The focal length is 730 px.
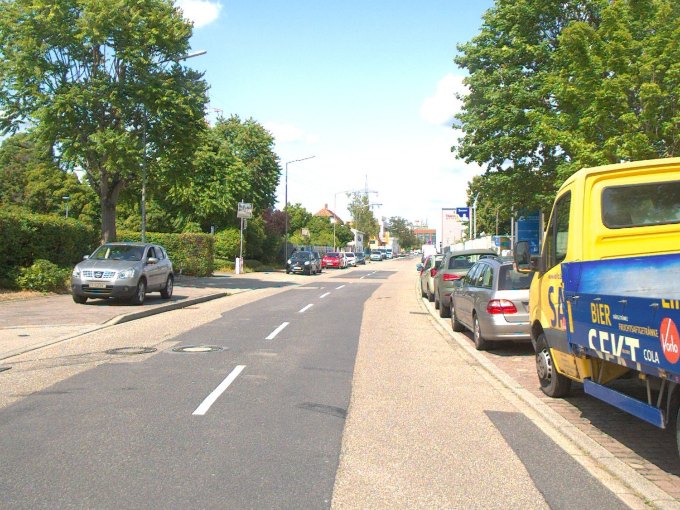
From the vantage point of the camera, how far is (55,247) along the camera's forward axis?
83.2 ft

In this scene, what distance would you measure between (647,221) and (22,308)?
49.9 feet

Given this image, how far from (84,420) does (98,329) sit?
8382 mm

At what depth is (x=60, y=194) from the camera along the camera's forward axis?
48.8 m

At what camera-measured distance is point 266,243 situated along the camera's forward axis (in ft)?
189

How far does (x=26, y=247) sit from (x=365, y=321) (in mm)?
13849

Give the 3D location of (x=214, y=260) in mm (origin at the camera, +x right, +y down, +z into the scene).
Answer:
(-8158, 316, 47630)

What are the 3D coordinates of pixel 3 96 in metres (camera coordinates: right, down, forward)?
(-12.70, -5.72, 27.37)

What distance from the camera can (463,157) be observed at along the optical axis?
93.8 feet

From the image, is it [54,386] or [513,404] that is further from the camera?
[54,386]

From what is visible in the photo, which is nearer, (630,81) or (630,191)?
(630,191)

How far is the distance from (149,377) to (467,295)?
6.59 meters

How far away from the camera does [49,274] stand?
2211 cm

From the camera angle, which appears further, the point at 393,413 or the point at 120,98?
the point at 120,98

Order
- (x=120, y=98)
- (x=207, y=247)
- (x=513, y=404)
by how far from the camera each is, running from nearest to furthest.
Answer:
(x=513, y=404), (x=120, y=98), (x=207, y=247)

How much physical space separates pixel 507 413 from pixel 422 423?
1027 millimetres

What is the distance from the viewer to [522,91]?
79.8 ft

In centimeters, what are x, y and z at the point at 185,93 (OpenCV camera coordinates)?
(-599, -594, 2809)

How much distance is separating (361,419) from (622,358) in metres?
2.39

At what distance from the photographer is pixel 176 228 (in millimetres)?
48135

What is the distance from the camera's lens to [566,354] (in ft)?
24.8

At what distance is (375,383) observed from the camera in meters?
8.89

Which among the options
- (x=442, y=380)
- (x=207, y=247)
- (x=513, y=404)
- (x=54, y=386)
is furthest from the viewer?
(x=207, y=247)
